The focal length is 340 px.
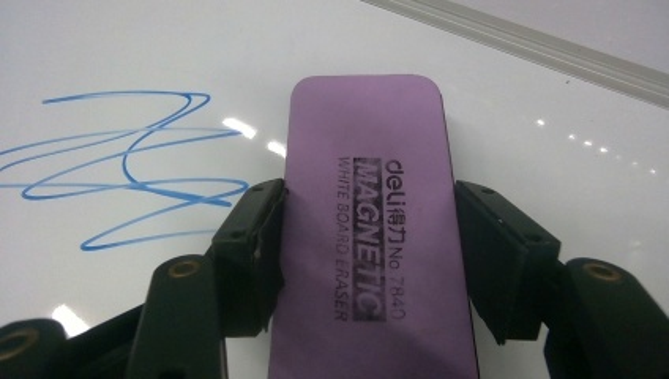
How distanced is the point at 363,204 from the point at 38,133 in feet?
0.49

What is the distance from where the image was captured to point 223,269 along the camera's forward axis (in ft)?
0.22

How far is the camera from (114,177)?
5.39 inches

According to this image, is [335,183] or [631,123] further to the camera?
[631,123]

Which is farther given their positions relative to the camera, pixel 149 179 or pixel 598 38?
pixel 598 38

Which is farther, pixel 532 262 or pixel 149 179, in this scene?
pixel 149 179

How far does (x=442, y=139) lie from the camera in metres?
0.10

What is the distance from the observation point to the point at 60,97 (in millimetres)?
154

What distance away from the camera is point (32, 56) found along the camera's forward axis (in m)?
0.17

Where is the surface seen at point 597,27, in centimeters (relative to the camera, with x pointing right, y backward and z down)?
(13.0, -16.8, -8.0)

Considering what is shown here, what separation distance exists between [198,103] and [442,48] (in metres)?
0.11

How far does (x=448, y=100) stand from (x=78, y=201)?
0.512ft

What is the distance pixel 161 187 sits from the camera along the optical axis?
13.5 centimetres

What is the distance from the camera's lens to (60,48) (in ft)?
0.55

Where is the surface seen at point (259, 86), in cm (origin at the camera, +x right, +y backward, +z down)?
(-3.3, -15.2, -4.6)

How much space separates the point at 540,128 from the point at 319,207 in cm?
10.6

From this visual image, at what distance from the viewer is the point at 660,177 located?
5.11 inches
